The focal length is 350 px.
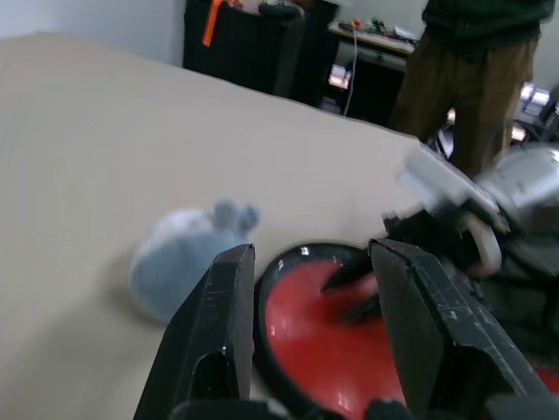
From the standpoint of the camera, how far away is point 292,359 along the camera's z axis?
21.5 centimetres

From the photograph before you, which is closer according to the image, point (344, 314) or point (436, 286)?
point (436, 286)

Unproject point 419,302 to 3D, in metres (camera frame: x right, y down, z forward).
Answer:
(0.028, 0.019, 0.072)

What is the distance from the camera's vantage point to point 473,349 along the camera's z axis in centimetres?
6.1

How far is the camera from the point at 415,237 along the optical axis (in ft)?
0.763

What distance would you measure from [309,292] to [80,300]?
0.155 meters

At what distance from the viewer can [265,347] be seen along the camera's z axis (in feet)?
0.703

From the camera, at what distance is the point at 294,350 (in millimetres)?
221

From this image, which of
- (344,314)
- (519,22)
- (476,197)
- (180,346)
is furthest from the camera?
(519,22)

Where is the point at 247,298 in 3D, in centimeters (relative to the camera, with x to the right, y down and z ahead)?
(-0.8, 2.1, 8.4)

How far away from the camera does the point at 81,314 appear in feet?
0.702

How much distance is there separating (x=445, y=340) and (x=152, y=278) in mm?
176

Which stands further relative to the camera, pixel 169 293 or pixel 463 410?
pixel 169 293

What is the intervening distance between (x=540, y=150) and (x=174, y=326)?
29.0cm

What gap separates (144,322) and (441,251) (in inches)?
7.61

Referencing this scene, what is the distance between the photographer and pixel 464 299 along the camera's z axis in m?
0.069

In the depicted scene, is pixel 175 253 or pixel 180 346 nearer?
pixel 180 346

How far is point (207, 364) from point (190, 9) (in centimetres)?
121.6

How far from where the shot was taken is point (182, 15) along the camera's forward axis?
1.062m

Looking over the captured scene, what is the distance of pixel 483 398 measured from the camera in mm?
61

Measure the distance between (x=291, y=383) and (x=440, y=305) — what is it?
159 millimetres

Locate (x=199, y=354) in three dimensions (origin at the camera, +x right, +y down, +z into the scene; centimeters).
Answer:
(-1.4, 2.5, 6.1)

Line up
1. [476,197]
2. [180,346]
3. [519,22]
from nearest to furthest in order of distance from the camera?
[180,346], [476,197], [519,22]
